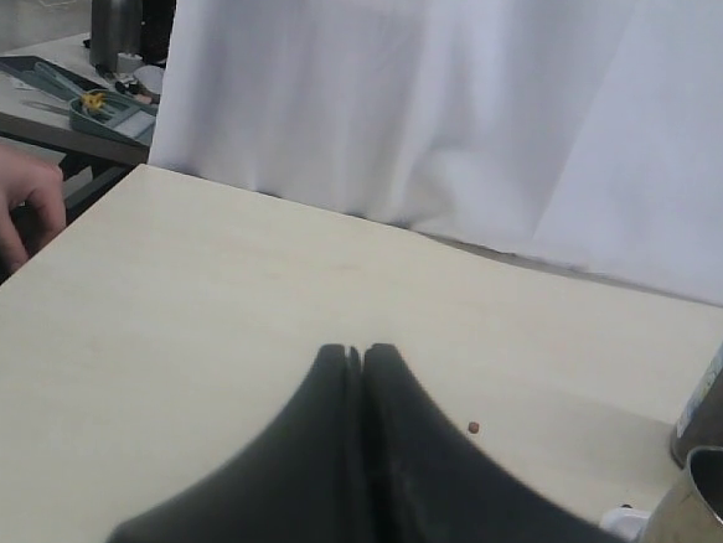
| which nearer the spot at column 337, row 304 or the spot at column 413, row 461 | the spot at column 413, row 461 |
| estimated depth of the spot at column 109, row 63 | 90.0 cm |
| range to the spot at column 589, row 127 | 61.7 cm |
